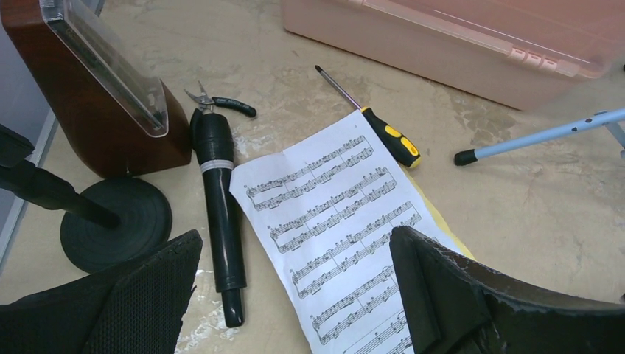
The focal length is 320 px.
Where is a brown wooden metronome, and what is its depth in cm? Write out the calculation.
Position in the image: (113, 103)
Edges: (50, 107), (136, 58)
Size in the image = √((136 - 50)² + (107 - 58)²) = 99 px
Actual size ≈ 8.9 cm
Distance = focal length × actual size / size in the image = 320 × 8.9 / 99 = 28.8 cm
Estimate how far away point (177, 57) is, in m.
0.436
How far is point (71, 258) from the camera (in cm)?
31.9
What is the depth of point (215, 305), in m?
0.335
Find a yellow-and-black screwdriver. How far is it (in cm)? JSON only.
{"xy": [402, 149], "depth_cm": 39.7}
